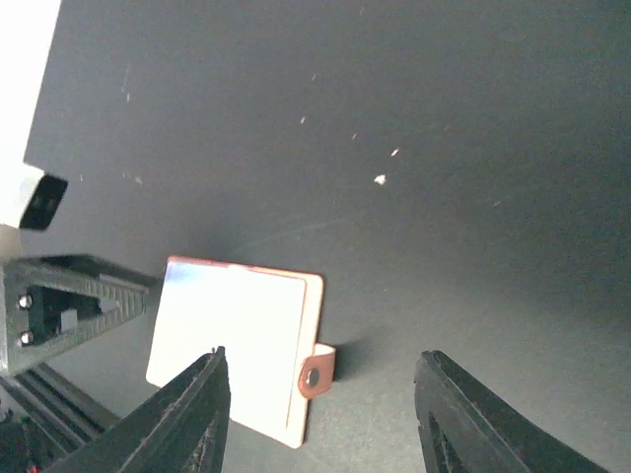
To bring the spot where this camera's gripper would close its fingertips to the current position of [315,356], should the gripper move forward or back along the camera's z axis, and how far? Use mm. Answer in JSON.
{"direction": "forward", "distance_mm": 118}

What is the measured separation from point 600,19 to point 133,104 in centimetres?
40.7

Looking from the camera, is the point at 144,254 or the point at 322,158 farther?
the point at 144,254

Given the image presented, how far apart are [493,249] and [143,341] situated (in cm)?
29.5

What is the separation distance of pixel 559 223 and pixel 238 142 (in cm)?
22.9

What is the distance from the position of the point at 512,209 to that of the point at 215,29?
0.306m

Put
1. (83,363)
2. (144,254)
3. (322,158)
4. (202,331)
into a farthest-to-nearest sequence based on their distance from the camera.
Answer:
(83,363) → (144,254) → (202,331) → (322,158)

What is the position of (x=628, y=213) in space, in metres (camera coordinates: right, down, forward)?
(0.135, -0.010, 0.162)

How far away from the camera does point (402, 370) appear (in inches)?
8.13

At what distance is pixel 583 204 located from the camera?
0.564 ft

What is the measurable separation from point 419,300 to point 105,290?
0.626 ft

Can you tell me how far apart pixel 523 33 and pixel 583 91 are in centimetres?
4.5

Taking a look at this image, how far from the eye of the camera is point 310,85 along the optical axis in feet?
0.905

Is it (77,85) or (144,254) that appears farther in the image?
(77,85)

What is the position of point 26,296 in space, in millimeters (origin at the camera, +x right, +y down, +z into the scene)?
(-169, 35, 226)

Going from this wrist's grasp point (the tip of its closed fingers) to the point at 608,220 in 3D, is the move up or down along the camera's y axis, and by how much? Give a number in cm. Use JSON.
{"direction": "up", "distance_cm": 4.1}

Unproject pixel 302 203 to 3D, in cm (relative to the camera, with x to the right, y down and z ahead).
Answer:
(-0.6, -2.3, 26.3)

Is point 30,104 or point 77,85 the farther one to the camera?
point 30,104

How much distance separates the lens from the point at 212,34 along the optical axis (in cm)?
35.3

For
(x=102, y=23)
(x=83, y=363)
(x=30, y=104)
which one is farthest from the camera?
(x=30, y=104)

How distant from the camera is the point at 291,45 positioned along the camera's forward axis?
0.293m

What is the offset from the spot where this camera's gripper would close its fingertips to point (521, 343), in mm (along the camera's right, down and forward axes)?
(94, 16, 82)

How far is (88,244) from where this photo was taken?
1.390ft

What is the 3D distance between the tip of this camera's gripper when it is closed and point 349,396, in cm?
14.0

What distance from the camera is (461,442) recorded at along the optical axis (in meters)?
0.069

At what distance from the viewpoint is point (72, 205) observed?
0.461m

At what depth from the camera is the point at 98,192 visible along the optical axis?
16.93 inches
